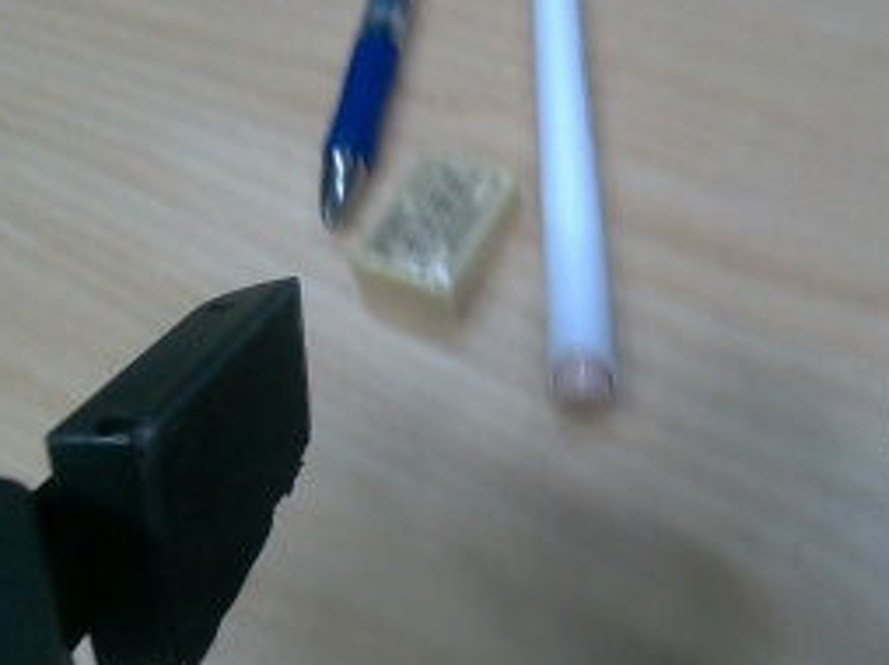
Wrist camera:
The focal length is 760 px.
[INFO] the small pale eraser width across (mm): 24
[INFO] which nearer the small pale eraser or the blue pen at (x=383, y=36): small pale eraser
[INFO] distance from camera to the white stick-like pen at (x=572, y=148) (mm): 167
